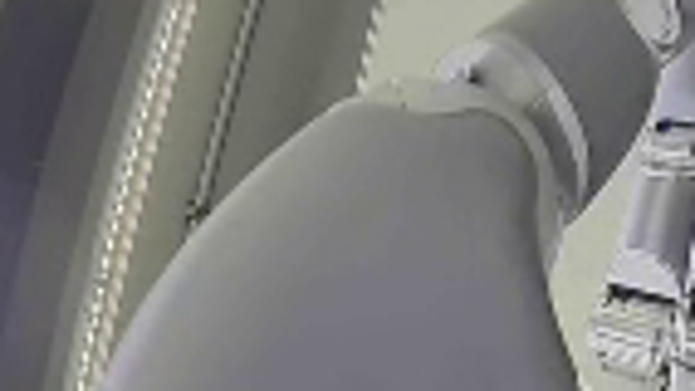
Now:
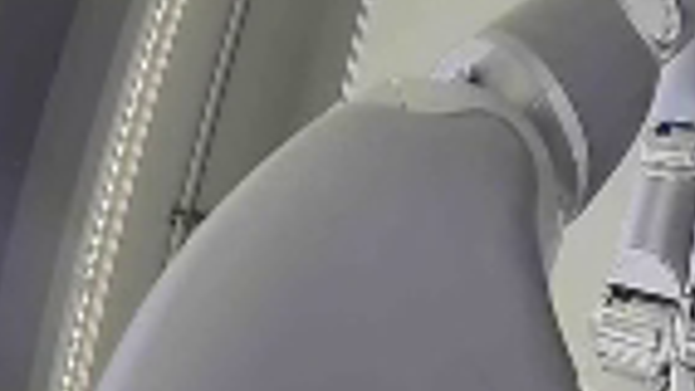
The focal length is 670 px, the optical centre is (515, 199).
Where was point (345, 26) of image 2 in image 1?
[358, 23]
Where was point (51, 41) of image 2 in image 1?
[65, 41]
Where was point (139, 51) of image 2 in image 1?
[153, 50]
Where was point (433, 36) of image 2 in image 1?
[437, 35]
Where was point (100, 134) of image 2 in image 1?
[115, 133]
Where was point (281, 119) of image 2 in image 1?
[295, 118]
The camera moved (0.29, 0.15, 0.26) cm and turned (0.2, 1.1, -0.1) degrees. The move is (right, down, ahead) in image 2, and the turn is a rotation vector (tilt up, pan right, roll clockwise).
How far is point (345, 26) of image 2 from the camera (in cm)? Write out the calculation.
Same point in image 1: (358, 23)
Lens distortion: too large to triangulate
Depth ~ 154.4 cm
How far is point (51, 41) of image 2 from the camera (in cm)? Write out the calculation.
Same point in image 1: (65, 41)
Lens distortion: too large to triangulate
Depth ~ 156.1 cm
